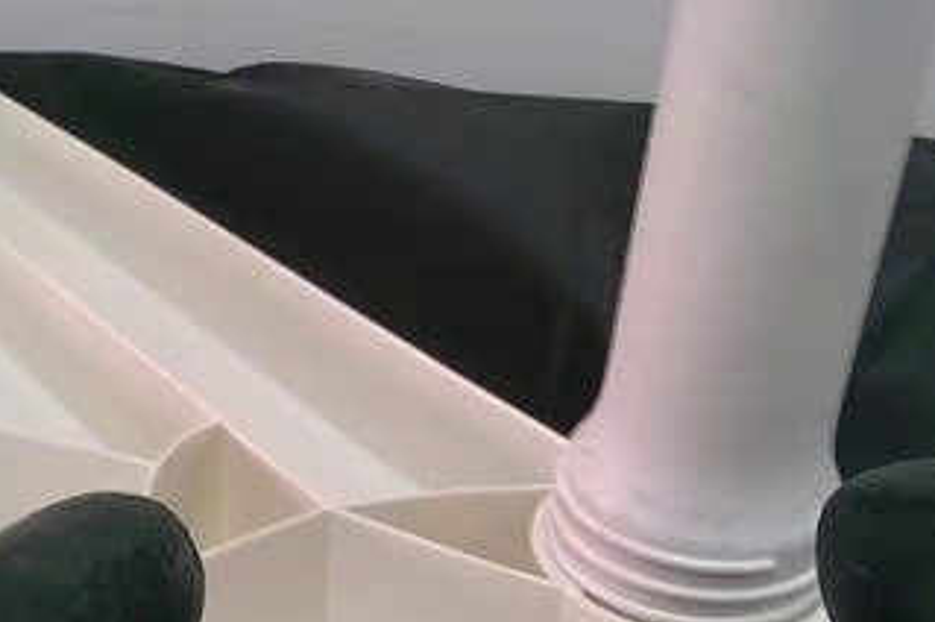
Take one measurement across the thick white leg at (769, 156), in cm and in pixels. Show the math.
Physical size ≈ 3.1 cm
Edge pixels: (655, 131), (895, 184)
Apparent size = √((895 - 655)² + (184 - 131)²) = 246 px
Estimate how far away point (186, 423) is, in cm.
22.6
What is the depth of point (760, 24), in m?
0.143
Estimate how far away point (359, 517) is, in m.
0.192
